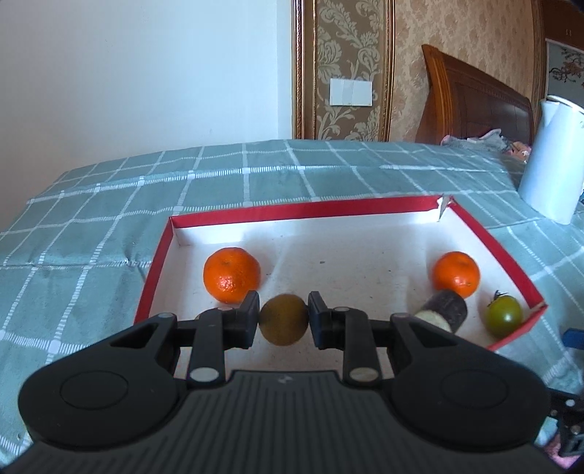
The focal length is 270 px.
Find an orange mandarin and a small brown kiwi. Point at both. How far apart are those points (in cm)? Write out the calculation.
Orange mandarin: at (231, 275), depth ≈ 18.8 cm
Small brown kiwi: at (284, 319), depth ≈ 12.8 cm
Offset across the image ≈ 3.9 cm
Depth offset = 18.8 − 12.8 = 6.0 cm
Straight-line distance = √(offset across the image² + depth offset²) = √(3.9² + 6.0²) = 7.2 cm
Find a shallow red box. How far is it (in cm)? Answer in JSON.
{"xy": [157, 269], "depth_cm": 20.1}
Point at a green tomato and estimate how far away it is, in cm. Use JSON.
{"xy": [504, 315], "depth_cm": 15.1}
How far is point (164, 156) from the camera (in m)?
0.518
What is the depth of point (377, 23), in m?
0.694
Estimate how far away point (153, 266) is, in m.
0.197
